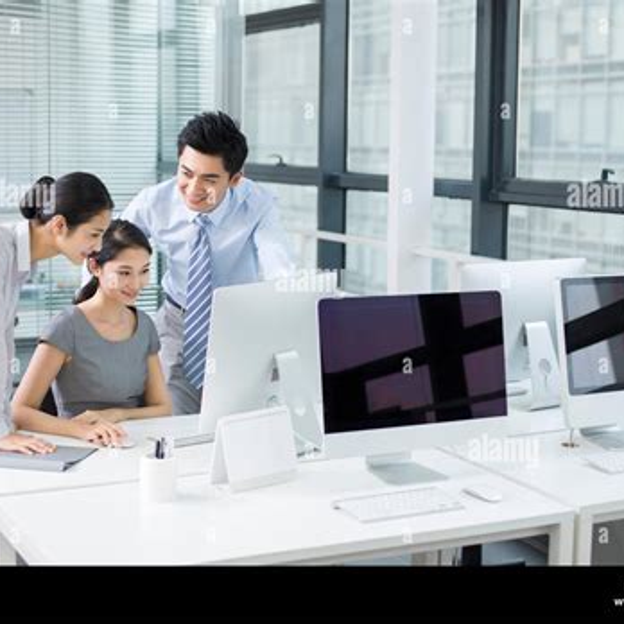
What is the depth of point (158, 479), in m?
2.387
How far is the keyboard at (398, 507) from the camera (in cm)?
239.5
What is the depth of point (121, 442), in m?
2.833
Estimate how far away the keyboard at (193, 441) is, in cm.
288.9
